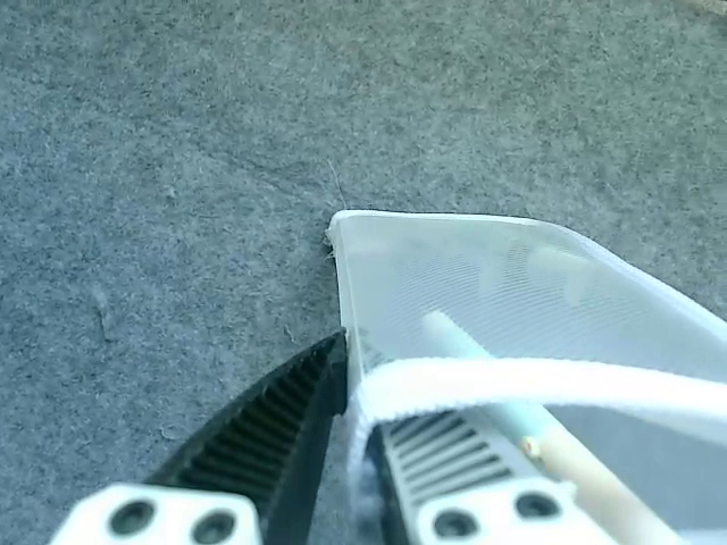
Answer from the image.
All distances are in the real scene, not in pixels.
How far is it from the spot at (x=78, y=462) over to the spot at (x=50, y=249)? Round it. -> 12 cm.
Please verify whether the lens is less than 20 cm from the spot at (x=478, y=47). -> No.
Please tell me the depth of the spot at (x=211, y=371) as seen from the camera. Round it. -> 28 cm.
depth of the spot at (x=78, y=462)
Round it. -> 27 cm.
